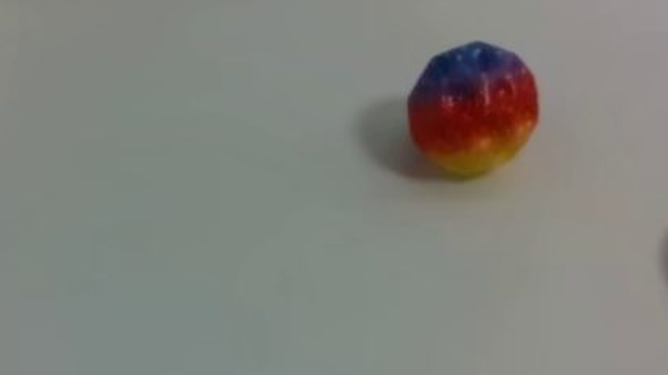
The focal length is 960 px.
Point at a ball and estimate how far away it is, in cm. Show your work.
Pixel: (475, 107)
Endpoints: (438, 167), (508, 51)
Span in the image = √((508 - 438)² + (167 - 51)²) = 135 px
Physical span ≈ 7.4 cm
Distance = focal length · physical span / span in the image = 960 · 7.4 / 135 = 52.6 cm
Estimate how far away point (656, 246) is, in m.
0.524
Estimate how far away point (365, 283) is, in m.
0.514
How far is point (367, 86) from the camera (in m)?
0.627
